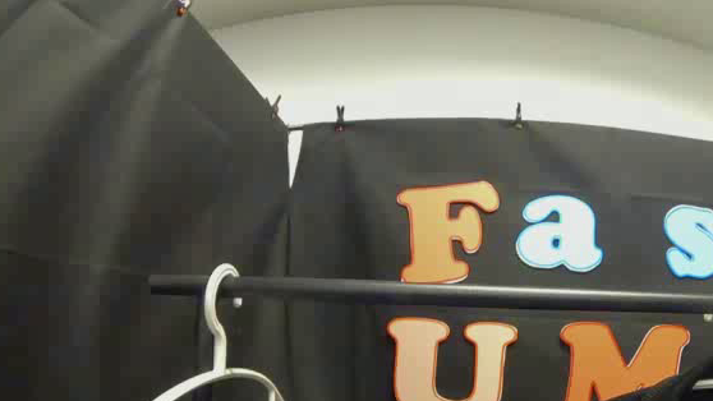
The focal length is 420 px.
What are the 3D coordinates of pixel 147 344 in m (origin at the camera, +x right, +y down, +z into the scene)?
(-0.356, 0.236, 0.574)

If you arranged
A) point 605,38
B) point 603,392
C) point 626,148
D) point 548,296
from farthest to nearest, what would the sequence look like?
point 605,38 > point 626,148 > point 603,392 > point 548,296

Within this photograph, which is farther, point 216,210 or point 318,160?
point 318,160

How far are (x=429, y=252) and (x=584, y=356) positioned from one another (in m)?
0.489

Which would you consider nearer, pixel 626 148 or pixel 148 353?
pixel 148 353

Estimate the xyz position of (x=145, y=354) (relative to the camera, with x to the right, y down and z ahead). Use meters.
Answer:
(-0.357, 0.250, 0.559)

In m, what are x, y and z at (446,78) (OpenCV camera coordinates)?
(0.410, -0.710, 1.941)

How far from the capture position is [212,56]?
90.0 centimetres

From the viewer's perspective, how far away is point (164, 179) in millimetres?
710

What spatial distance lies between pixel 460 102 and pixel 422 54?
850 mm

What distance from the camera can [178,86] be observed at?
76.9cm

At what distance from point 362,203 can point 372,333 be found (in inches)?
16.35

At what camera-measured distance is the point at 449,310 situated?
2.986 ft

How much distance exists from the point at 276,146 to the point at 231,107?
0.841 feet

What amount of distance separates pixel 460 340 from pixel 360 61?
1.753 metres

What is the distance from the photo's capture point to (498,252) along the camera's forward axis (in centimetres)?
97.1

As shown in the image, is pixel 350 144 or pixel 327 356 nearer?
pixel 327 356

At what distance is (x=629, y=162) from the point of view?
1007 millimetres

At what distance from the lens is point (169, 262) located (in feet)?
2.242

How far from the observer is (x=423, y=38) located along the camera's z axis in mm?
2093

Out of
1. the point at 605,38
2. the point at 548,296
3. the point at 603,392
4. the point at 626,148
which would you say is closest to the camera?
the point at 548,296

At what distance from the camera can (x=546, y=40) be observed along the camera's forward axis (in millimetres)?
1949

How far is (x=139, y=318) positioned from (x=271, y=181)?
62.2cm
